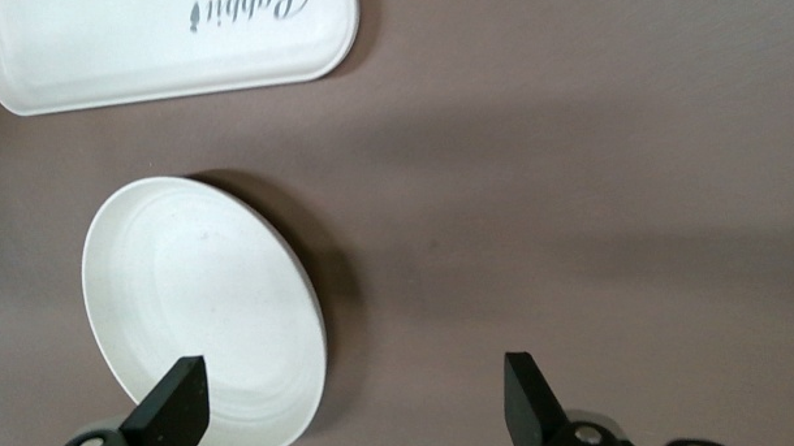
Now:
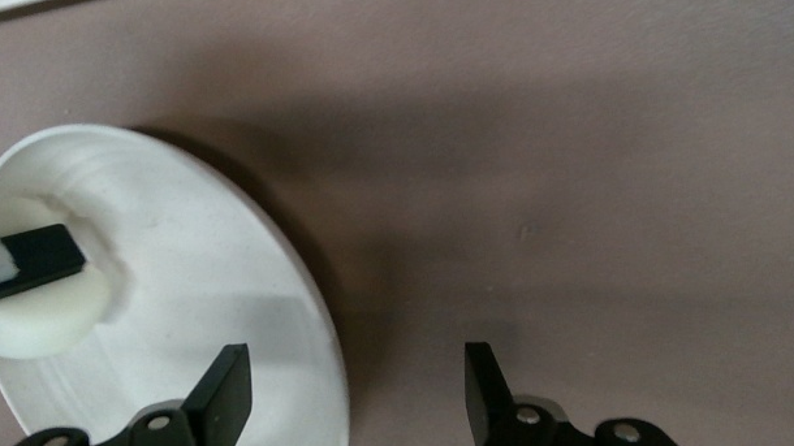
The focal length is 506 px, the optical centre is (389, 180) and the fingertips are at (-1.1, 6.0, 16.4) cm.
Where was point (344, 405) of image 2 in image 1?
[321, 348]
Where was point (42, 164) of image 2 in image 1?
[133, 201]
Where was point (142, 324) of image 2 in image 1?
[193, 302]
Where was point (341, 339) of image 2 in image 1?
[322, 310]
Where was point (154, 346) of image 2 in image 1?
[201, 316]
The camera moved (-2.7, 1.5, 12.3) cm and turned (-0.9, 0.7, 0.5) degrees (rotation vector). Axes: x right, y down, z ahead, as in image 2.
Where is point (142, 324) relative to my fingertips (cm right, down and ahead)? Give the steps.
Match in image 1: (193, 302)
Lens distortion: small
With the camera's turn undone = (193, 302) rotated by (0.9, -0.7, -0.5) degrees = (188, 296)
Parallax in x = 188 - 142 = 46 px
Pixels from centre = 188 - 389 = -201 px
Depth = (focal length · move right - pixels from centre · move ahead) / parallax = (506 · (-2.7) - (-201) · 12.3) / 46 = (-1366.2 - (-2472.3)) / 46 = 1106.1 / 46 = 24.0 cm
Right of the camera ≈ -11.8 cm
Down from the camera ≈ 6.9 cm
Offset = (right, down, depth) - fingertips = (-11.8, 6.9, 24.0) - (-1.1, 6.0, 16.4) = (-10.7, 0.9, 7.6) cm
If I closed now, would that point be between the fingertips? no
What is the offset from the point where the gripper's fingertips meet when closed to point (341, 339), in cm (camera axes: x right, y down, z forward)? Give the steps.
Match in image 1: (322, 310)
Lens distortion: small
With the camera's turn undone = (322, 310) rotated by (0.9, -0.7, -0.5) degrees = (317, 302)
Parallax in y = 302 - 339 = -37 px
Pixels from centre = 302 - 180 = 122 px
Depth = (focal length · move down - pixels from centre · move ahead) / parallax = (506 · 1.5 - 122 · 12.3) / (-37) = (759 - 1500.6) / (-37) = -741.6 / (-37) = 20.0 cm
Right of the camera = (x - centre x) · depth / focal length = (341 - 389) · 20.0 / 506 = -1.9 cm
Down from the camera = (y - centre y) · depth / focal length = (339 - 180) · 20.0 / 506 = 6.3 cm
Offset = (right, down, depth) - fingertips = (-1.9, 6.3, 20.0) - (-1.1, 6.0, 16.4) = (-0.8, 0.3, 3.6) cm
If I closed now, would that point be between the fingertips? no
